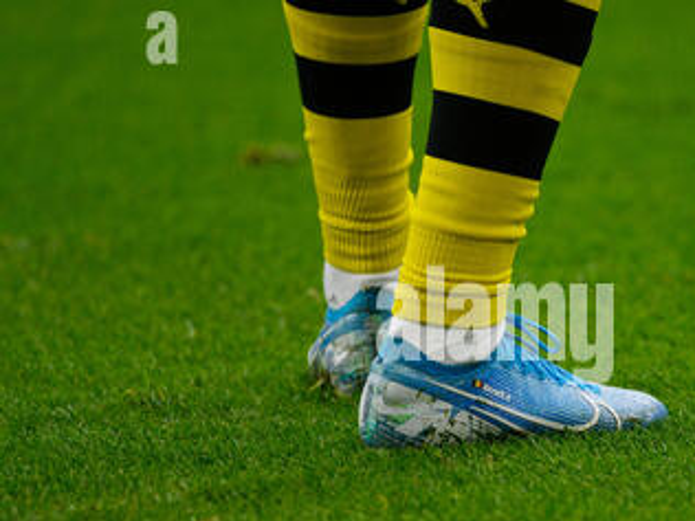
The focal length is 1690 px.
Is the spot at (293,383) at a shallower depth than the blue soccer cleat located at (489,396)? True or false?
False
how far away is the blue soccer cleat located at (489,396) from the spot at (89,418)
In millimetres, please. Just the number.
413
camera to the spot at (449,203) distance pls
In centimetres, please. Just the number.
144.9
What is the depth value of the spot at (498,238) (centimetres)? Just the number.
146.5
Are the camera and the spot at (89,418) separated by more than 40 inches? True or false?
True
